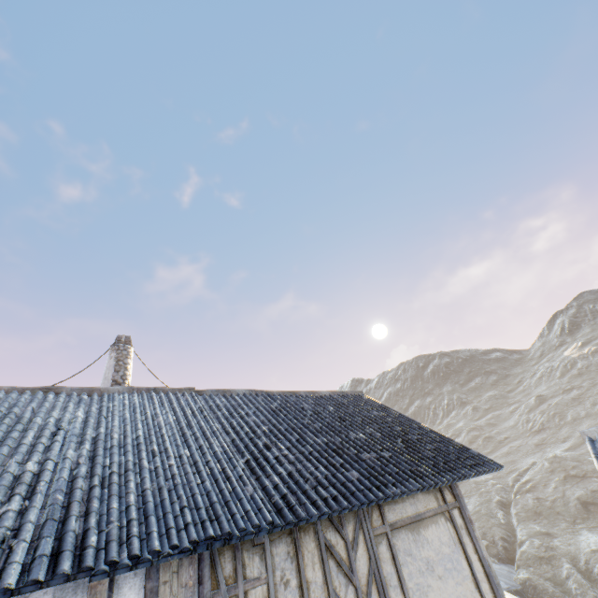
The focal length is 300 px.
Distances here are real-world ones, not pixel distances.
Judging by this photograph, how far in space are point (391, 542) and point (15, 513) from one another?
5216 millimetres

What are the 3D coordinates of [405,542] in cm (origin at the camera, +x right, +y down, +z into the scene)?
(184, 420, 516)

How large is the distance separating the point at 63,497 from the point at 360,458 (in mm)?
4670

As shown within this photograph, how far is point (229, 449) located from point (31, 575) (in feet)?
9.53

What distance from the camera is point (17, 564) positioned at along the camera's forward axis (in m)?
2.61

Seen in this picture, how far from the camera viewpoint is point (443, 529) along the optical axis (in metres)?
5.71

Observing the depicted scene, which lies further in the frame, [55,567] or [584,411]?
[584,411]

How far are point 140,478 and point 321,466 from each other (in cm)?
290

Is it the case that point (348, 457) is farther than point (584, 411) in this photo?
No

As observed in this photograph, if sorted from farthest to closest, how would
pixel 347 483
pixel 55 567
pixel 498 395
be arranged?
pixel 498 395 > pixel 347 483 > pixel 55 567

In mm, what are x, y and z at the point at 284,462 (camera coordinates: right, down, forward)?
(-247, 2800, 5105)

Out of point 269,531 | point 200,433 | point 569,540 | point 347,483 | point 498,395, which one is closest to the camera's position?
point 269,531

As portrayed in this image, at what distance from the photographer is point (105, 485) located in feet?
12.4

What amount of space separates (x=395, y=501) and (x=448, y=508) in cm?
141

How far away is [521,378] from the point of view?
75500 millimetres

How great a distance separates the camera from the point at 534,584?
20656mm

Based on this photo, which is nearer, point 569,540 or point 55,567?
point 55,567

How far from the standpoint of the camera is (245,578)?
3754mm

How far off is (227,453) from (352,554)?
2.44 metres

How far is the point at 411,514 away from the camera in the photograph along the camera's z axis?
18.2 feet

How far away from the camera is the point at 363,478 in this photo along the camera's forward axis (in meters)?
5.07

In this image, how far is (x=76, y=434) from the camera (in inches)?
188

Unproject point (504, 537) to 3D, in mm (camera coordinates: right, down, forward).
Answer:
(18992, 22107, 27688)
